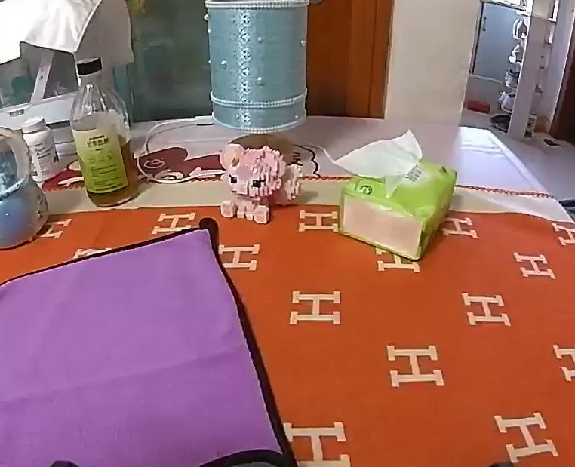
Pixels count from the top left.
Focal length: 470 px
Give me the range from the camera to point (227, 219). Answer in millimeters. 561 mm
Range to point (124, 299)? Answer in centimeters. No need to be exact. 43 cm
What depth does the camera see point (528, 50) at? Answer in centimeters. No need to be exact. 260 cm
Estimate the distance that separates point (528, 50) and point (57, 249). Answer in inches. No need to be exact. 121 in
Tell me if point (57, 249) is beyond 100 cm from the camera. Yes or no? No
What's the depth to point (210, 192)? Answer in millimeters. 613 mm
